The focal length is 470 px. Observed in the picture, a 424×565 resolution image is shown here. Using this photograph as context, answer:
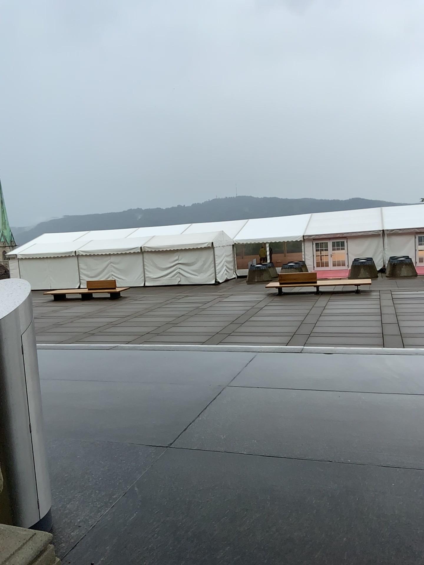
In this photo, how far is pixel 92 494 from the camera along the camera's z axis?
8.84ft

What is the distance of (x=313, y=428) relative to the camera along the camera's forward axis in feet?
11.3

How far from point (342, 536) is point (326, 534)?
70mm

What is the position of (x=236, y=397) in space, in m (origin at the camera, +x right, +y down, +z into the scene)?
(0.21, 1.03, 4.16)

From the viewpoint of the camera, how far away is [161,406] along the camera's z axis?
4.03 metres

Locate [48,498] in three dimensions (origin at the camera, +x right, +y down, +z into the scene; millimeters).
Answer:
(-827, 1098, 2375)

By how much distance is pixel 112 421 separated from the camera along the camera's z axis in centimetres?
376

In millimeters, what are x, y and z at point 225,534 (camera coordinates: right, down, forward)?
(59, 1217, 2264)

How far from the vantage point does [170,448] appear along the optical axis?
324 cm

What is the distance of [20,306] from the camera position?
223 cm

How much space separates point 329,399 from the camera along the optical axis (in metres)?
4.01

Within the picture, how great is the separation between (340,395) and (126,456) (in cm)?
194

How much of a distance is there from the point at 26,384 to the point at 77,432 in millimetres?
1542

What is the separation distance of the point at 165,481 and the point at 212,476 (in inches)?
10.9

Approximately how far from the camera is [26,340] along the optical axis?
2262mm

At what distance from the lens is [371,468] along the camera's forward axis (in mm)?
2812
